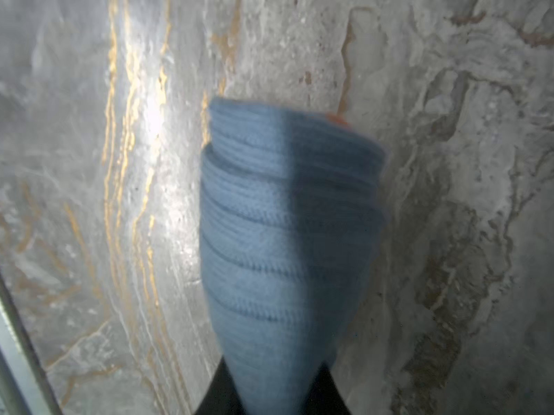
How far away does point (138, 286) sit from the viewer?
4.07 inches

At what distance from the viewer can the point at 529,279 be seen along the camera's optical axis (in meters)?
0.12

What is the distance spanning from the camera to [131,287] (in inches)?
4.06

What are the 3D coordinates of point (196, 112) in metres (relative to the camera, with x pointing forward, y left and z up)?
(0.089, 0.032, 0.035)

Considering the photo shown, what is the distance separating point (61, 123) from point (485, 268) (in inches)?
7.66

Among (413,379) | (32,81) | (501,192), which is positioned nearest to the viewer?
(32,81)

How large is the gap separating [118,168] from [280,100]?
0.07 meters

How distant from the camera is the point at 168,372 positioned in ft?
0.38

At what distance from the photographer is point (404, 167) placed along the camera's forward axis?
101 millimetres

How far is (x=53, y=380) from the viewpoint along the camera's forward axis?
11.1 cm

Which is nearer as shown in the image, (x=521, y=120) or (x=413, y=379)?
(x=521, y=120)

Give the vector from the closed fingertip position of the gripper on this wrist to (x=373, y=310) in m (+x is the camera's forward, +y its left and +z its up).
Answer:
(0.021, -0.051, 0.001)

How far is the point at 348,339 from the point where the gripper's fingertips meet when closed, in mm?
48

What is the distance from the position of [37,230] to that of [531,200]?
0.712ft

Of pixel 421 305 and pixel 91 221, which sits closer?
pixel 91 221

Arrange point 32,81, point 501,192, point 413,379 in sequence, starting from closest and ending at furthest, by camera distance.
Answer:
point 32,81
point 501,192
point 413,379

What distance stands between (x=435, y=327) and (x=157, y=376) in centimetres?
14.1

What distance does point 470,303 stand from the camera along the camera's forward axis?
120mm

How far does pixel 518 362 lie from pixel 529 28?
0.15 metres

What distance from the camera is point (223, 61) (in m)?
0.09

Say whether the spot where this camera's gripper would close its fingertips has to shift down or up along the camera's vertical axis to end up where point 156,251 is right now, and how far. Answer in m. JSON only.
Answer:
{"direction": "up", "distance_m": 0.030}

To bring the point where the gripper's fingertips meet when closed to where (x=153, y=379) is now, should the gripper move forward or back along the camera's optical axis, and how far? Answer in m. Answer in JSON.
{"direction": "forward", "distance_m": 0.020}

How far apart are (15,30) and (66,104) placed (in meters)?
0.03

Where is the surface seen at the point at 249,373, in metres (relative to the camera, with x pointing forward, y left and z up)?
(0.061, 0.007, -0.040)

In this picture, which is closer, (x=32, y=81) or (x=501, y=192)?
(x=32, y=81)

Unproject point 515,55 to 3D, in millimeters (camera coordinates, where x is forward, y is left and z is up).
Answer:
(95, -95, 57)

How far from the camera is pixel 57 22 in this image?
78 millimetres
